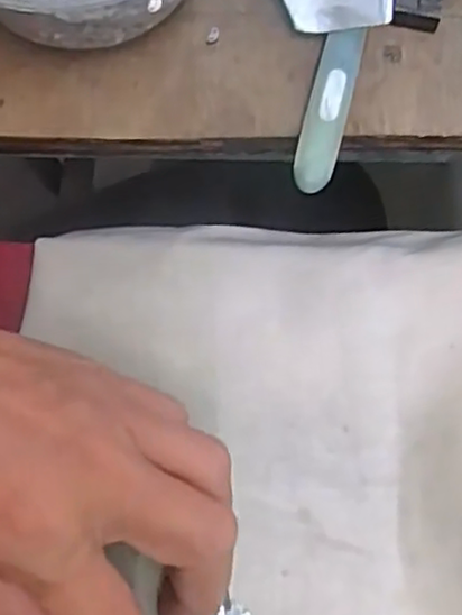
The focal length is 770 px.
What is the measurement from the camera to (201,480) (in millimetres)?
230

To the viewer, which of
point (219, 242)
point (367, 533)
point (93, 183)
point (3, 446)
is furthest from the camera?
point (93, 183)

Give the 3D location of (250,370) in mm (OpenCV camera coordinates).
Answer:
(7, 22, 277)

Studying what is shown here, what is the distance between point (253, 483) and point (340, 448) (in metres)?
0.031

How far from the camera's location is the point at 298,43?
280 millimetres

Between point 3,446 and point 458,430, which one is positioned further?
point 458,430

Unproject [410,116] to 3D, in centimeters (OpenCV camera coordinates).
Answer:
(6.6, -7.0, 27.6)

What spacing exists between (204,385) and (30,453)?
0.272ft

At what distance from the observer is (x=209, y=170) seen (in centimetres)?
44.9

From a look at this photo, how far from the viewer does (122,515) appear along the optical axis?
21.8 centimetres

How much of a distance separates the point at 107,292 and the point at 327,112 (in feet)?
0.342

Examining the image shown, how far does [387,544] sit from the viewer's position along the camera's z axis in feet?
0.869

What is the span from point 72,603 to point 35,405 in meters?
0.051

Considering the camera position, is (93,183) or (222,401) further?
(93,183)

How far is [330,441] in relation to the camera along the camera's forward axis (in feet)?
0.894

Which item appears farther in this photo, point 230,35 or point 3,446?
point 230,35

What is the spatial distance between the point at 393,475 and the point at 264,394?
5.1cm

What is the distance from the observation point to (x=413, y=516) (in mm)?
272

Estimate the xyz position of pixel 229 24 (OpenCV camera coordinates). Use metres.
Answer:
(-0.001, -0.107, 0.284)

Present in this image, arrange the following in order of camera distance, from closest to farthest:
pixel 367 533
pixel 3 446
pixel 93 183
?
pixel 3 446 < pixel 367 533 < pixel 93 183

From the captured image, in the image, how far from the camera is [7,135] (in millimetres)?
274

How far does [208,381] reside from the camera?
277mm

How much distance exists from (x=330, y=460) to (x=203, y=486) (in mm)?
59
